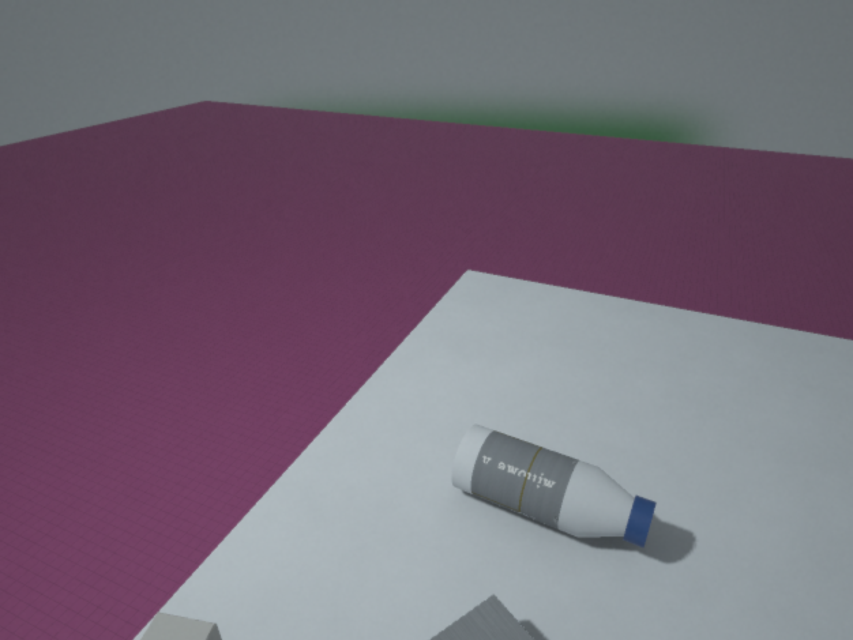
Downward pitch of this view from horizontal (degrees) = 30
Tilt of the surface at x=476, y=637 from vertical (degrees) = 90
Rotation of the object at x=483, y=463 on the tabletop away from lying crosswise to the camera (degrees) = 30
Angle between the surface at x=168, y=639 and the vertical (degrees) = 90
